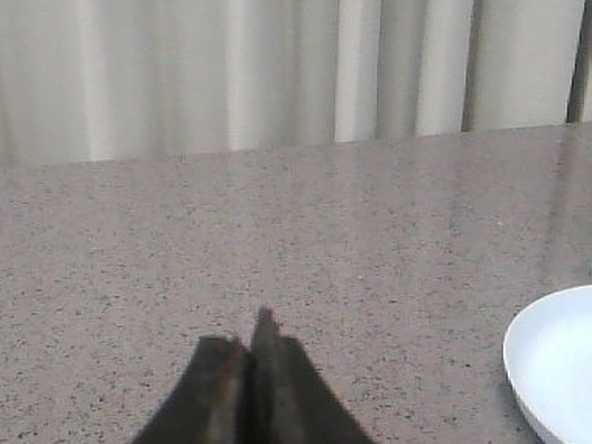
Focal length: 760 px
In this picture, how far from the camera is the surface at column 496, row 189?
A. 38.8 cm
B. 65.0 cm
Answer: B
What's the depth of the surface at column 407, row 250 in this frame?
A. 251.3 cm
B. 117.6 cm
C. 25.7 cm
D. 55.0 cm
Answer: D
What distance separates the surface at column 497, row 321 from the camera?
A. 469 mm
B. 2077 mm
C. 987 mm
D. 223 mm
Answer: A
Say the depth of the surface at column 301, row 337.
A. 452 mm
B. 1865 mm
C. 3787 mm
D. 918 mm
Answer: A
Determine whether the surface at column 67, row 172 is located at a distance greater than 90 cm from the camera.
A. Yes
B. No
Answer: B
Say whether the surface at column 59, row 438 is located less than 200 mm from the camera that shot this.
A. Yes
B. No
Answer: B
